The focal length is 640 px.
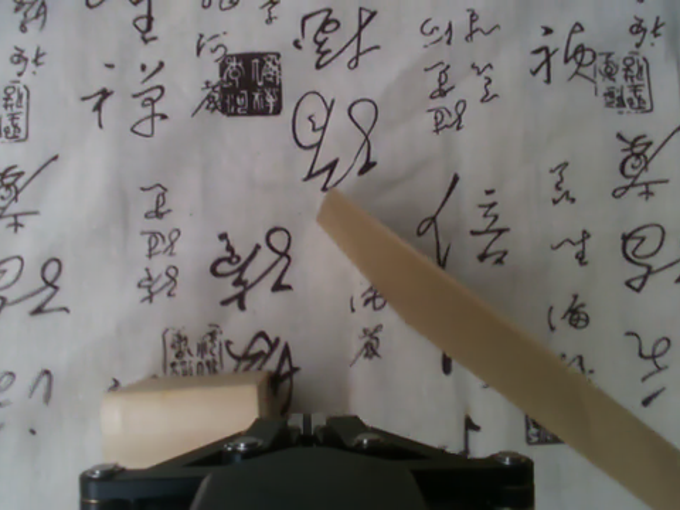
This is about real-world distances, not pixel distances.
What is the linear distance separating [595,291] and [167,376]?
20.1cm

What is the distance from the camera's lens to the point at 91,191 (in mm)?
296

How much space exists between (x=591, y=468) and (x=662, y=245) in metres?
0.108

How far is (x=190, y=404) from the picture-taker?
23.7 cm

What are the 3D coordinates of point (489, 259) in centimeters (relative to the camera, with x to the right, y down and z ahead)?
(7.0, 0.2, 30.3)

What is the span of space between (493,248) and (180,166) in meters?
0.152

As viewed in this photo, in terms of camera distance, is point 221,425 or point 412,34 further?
point 412,34

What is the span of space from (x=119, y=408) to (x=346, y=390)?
0.336ft

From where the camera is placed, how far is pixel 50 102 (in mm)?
299

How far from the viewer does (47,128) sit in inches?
11.74

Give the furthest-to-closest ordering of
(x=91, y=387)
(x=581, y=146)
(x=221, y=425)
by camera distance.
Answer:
1. (x=581, y=146)
2. (x=91, y=387)
3. (x=221, y=425)

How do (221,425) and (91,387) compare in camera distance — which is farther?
(91,387)

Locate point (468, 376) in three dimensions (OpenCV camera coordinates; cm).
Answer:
(5.9, 5.5, 29.6)

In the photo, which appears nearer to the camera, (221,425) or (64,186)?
(221,425)

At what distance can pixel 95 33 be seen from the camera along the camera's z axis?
0.303 metres

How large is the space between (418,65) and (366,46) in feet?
0.089

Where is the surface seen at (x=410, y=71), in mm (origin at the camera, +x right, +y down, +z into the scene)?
(34, -88, 309)

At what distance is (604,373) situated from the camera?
0.300 m

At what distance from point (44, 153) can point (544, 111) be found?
23.8 centimetres

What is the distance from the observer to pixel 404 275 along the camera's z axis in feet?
0.866

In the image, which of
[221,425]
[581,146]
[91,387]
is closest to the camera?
[221,425]

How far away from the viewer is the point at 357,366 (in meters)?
0.295

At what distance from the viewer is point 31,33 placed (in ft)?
0.990
